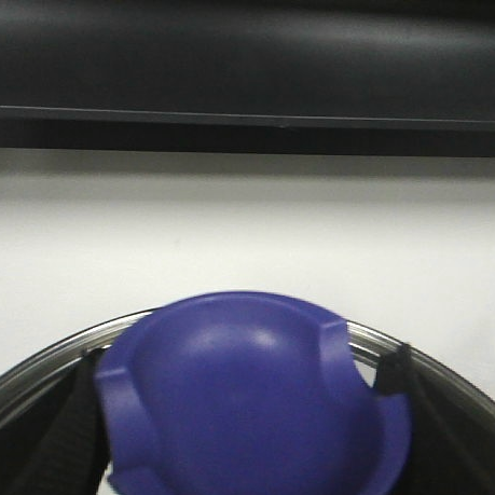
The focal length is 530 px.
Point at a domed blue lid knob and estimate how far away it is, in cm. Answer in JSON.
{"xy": [242, 412], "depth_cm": 11.1}
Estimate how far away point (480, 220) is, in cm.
41.9
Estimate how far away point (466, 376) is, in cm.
45.7
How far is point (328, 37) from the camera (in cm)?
33.4
